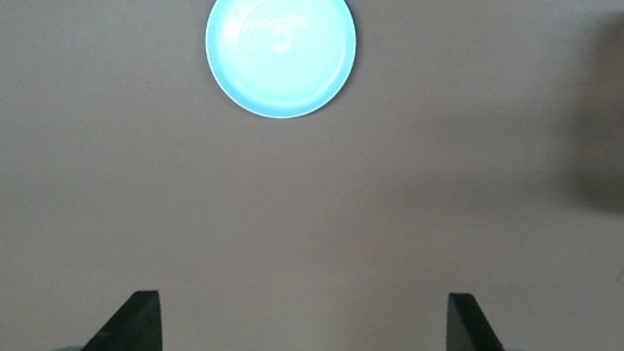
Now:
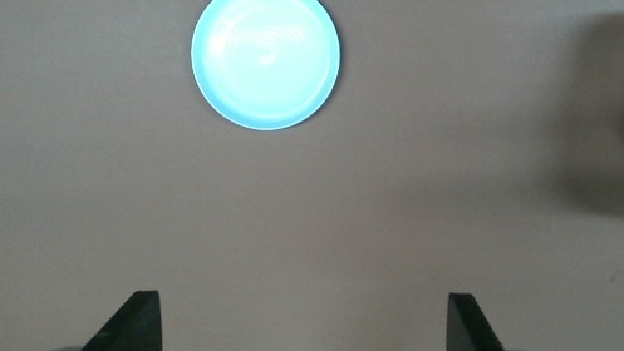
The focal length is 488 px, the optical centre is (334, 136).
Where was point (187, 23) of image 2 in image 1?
[202, 7]
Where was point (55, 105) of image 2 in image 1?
[66, 87]
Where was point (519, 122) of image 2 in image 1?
[532, 118]
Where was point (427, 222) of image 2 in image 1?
[436, 216]
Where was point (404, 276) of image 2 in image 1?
[412, 269]
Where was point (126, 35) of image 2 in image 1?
[139, 18]
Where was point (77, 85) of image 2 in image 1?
[88, 67]
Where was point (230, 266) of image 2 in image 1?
[237, 254]
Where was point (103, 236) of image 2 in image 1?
[110, 220]
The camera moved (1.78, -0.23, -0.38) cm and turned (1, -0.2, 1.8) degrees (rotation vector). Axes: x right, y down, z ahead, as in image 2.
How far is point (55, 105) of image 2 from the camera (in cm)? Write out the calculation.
Same point in image 1: (66, 87)
Lens distortion: small
With the camera's turn undone = (66, 87) rotated by (-1, 0.2, -1.8) degrees = (67, 104)
Disparity in x = 67 - 55 = 12 px
Pixels from centre = 67 - 334 = -267 px
Depth = (focal length × move right - pixels from centre × move ahead) / disparity = (488 × 1.78 - (-267) × (-0.38)) / 12 = (868.64 - 101.46) / 12 = 767.18 / 12 = 63.9 cm
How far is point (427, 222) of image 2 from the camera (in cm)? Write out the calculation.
Same point in image 1: (436, 216)
Lens distortion: small
With the camera's turn undone = (436, 216) rotated by (-1, 0.2, -1.8) degrees = (441, 222)
Disparity in x = 441 - 427 = 14 px
Pixels from centre = 441 - 334 = 107 px
Depth = (focal length × move right - pixels from centre × move ahead) / disparity = (488 × 1.78 - 107 × (-0.38)) / 14 = (868.64 - (-40.66)) / 14 = 909.3 / 14 = 65.0 cm
